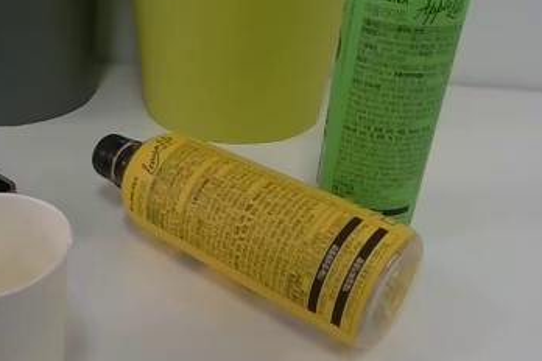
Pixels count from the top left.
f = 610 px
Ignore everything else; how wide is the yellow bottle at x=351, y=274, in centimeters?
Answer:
~6.1 centimeters.
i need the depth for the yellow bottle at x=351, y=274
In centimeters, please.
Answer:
~27.3 centimeters.
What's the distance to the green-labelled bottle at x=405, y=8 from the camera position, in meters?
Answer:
~0.299 meters.
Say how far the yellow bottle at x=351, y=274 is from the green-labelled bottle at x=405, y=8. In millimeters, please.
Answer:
~136 millimeters.
